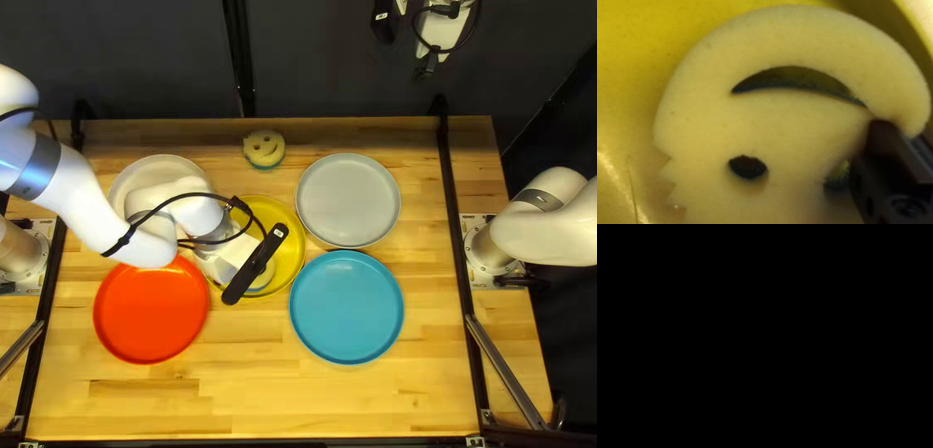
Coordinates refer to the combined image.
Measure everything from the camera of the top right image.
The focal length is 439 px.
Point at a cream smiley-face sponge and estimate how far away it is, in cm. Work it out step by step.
Position in the image: (786, 121)
Endpoints: (675, 69), (842, 170)
Size in pixels = √((842 - 675)² + (170 - 69)²) = 195 px
Actual size ≈ 6.7 cm
Distance from the camera = focal length × actual size / size in pixels = 439 × 6.7 / 195 = 15.1 cm
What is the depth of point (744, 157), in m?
0.164
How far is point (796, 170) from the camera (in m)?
0.157
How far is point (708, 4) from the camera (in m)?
0.187
